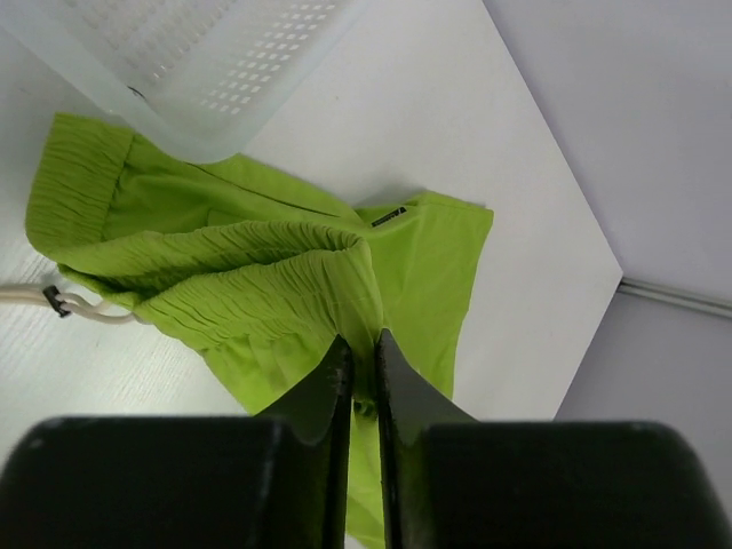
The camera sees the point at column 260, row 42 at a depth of 334 mm.
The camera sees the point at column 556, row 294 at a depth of 799 mm.
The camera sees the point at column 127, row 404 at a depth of 382 mm.
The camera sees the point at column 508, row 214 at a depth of 653 mm.
